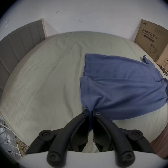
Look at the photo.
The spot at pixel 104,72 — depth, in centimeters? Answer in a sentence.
Along the camera's viewing axis, the spot at pixel 104,72 is 23 cm out.

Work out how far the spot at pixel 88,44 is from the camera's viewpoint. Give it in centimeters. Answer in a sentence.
The spot at pixel 88,44 appears at a camera distance of 39 cm.

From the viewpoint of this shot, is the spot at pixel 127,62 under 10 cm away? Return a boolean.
False

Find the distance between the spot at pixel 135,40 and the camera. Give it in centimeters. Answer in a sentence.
The distance between the lens and the spot at pixel 135,40 is 62 cm.

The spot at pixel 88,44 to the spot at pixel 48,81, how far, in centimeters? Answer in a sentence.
The segment joining the spot at pixel 88,44 and the spot at pixel 48,81 has a length of 36 cm.

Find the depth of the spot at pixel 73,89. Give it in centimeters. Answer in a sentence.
From where the picture was taken, the spot at pixel 73,89 is about 20 cm away.

